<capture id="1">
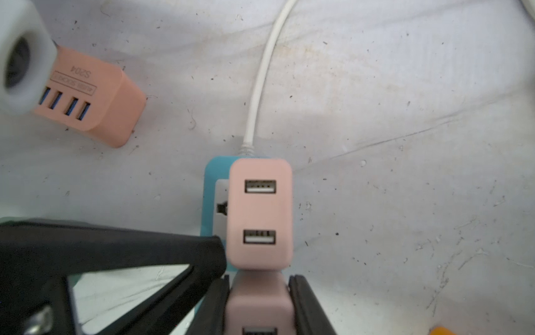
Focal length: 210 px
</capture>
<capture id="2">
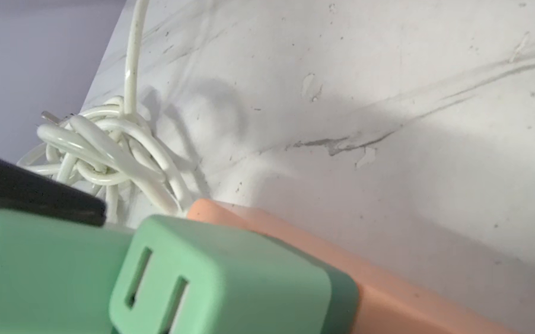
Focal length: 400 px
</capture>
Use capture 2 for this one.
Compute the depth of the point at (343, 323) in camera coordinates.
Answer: 4.0 inches
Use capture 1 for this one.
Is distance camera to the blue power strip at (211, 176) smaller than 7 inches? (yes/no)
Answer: yes
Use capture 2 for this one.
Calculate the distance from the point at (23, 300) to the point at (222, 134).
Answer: 5.9 inches
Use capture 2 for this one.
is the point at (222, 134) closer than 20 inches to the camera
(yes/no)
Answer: yes
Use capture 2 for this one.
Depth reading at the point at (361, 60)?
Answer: 6.6 inches
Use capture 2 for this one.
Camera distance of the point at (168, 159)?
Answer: 10.1 inches
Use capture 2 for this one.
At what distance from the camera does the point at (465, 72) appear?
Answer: 5.0 inches
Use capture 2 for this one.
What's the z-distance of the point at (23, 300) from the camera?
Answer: 3.9 inches
